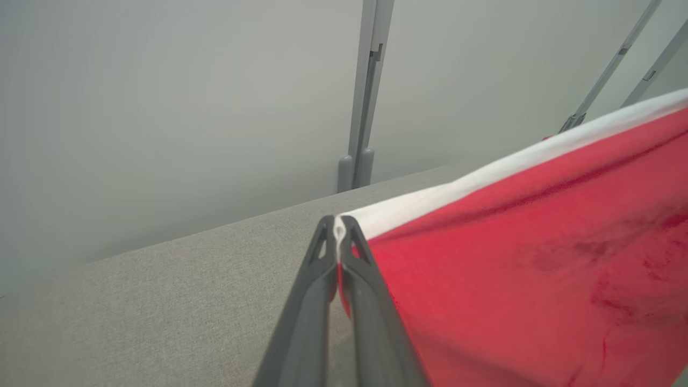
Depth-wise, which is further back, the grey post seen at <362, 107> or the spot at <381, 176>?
spot at <381, 176>
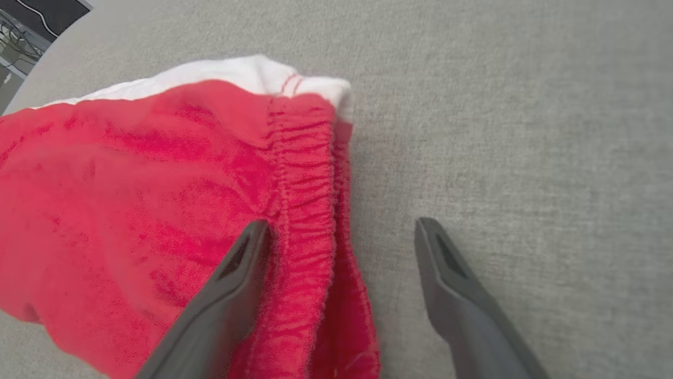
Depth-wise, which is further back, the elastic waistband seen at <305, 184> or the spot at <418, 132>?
spot at <418, 132>
